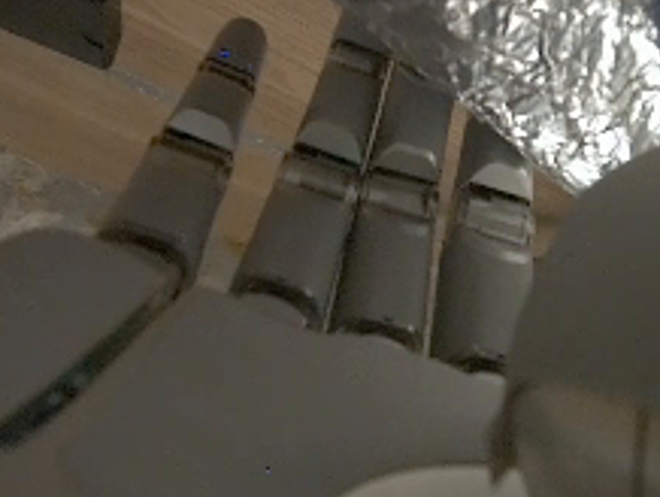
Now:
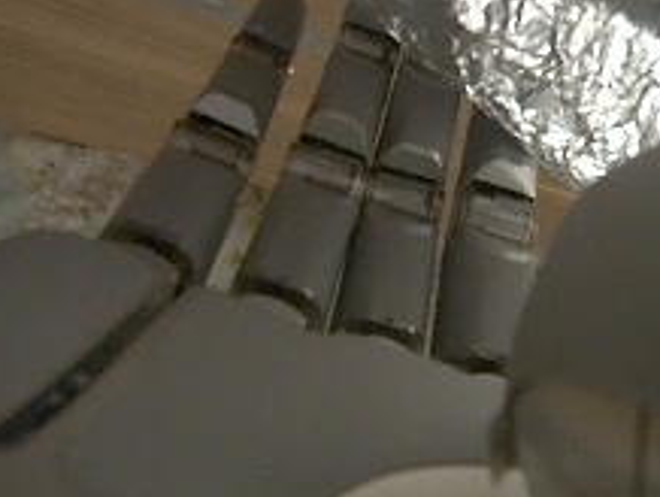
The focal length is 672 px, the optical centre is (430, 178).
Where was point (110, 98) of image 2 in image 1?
[12, 115]
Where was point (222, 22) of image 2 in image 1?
[116, 83]
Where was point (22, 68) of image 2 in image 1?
out of view
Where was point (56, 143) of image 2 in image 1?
out of view
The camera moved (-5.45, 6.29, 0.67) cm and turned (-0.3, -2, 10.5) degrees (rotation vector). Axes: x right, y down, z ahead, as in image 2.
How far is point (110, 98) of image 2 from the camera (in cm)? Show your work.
Same point in image 1: (12, 115)
Lens distortion: small
Corrected for the turn = (12, 115) rotated by (0.3, 2, -10.5) degrees = (39, 186)
Parallax in y = 186 - 98 = 88 px
Pixels from centre = 186 - 178 = 8 px
Depth = (focal length * move down - pixels from centre * move ahead) / parallax = (672 * 6.29 - 8 * 0.67) / 88 = (4226.88 - 5.36) / 88 = 4221.52 / 88 = 48.0 cm
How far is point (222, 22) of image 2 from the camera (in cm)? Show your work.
Same point in image 1: (116, 83)
Lens distortion: small, but non-square pixels can throw off triangulation
Estimated depth: about 38.7 cm
